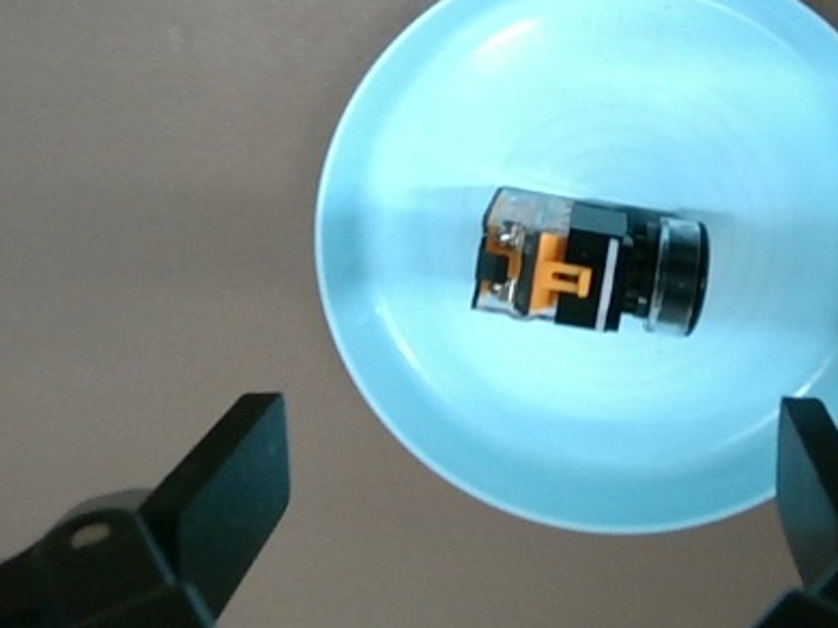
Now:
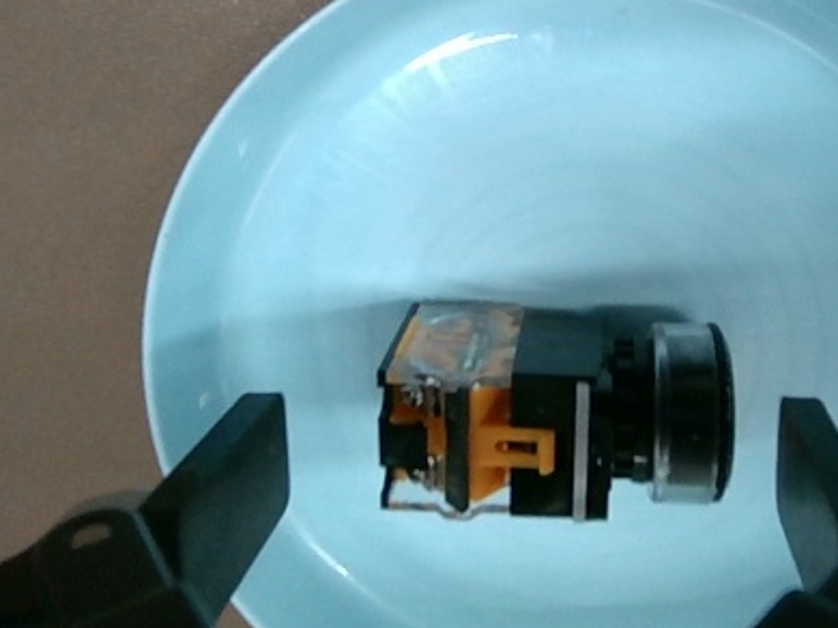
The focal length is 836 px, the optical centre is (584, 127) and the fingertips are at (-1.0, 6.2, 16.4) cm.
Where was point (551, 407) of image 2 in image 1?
[591, 253]
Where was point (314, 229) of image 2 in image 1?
[438, 128]
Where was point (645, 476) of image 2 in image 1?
[644, 313]
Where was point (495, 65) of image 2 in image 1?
[576, 33]
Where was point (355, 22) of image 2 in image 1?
out of view
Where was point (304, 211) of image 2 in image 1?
[433, 116]
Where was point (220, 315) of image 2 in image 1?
[369, 178]
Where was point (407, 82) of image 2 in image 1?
[515, 37]
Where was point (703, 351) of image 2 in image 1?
[693, 238]
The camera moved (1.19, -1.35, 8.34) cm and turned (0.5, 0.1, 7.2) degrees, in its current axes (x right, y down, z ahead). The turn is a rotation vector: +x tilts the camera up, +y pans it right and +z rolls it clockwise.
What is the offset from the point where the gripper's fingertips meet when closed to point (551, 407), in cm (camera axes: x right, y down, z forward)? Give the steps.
Match in image 1: (591, 253)
Lens distortion: small
Without the rotation = (591, 253) rotated by (-0.5, -0.1, -7.2) degrees = (606, 259)
Parallax in y = 259 - 407 = -148 px
Pixels from centre = 259 - 127 = 132 px
Depth = (focal length * move down - pixels from centre * move ahead) / parallax = (836 * (-1.35) - 132 * 8.34) / (-148) = (-1128.6 - 1100.88) / (-148) = -2229.48 / (-148) = 15.1 cm
Right of the camera = (x - centre x) * depth / focal length = (551 - 584) * 15.1 / 836 = -0.6 cm
Down from the camera = (y - centre y) * depth / focal length = (407 - 127) * 15.1 / 836 = 5.1 cm
Offset = (right, down, depth) - fingertips = (-0.6, 5.1, 15.1) - (-1.0, 6.2, 16.4) = (0.4, -1.1, -1.3) cm
Is that point where the fingertips would close? maybe
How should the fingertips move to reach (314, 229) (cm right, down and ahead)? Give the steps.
Match in image 1: (438, 128)
Lens distortion: small
Without the rotation = (438, 128) rotated by (-0.5, -0.1, -7.2) degrees = (438, 154)
Parallax in x = 438 - 314 = 124 px
Pixels from centre = 438 - 584 = -146 px
Depth = (focal length * move right - pixels from centre * move ahead) / parallax = (836 * 1.19 - (-146) * 8.34) / 124 = (994.84 - (-1217.64)) / 124 = 2212.48 / 124 = 17.8 cm
Right of the camera = (x - centre x) * depth / focal length = (314 - 584) * 17.8 / 836 = -5.7 cm
Down from the camera = (y - centre y) * depth / focal length = (229 - 127) * 17.8 / 836 = 2.2 cm
Offset = (right, down, depth) - fingertips = (-5.7, 2.2, 17.8) - (-1.0, 6.2, 16.4) = (-4.7, -4.0, 1.4) cm
Is that point where the fingertips would close? no
